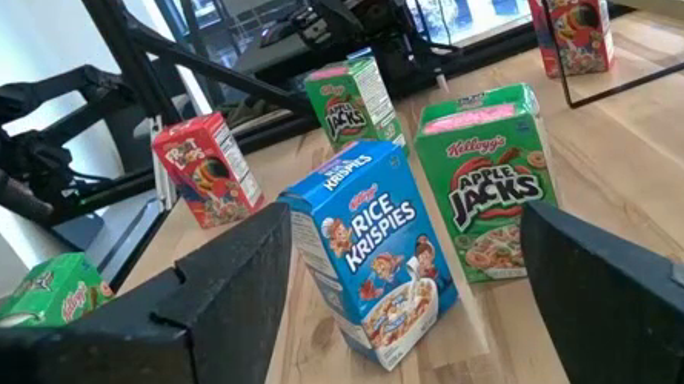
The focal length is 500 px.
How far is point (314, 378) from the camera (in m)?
0.324
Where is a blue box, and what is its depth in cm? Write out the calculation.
Position in the image: (366, 243)
Edge pixels: (318, 285), (431, 225)
Span in the image = √((431 − 318)² + (285 − 225)²) = 128 px
Real span ≈ 7.9 cm
Depth = focal length × real span / span in the image = 500 × 7.9 / 128 = 30.9 cm
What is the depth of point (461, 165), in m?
0.302
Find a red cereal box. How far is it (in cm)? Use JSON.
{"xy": [578, 11], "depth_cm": 55.6}
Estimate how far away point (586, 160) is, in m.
0.430
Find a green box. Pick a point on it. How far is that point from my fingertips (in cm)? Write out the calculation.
Where the fingertips would meet: pixel (411, 221), depth ≈ 10.9 cm
Green box: pixel (483, 151), depth ≈ 29.4 cm
Forward = object depth − fingertip depth = 29.4 − 10.9 = 18.5 cm
Right of the fingertips ≈ 6.0 cm
Down from the fingertips ≈ -1.0 cm
Distance = √(forward² + right² + down²) = √(18.5² + 6.0² + (-1.0)²) = 19.5 cm
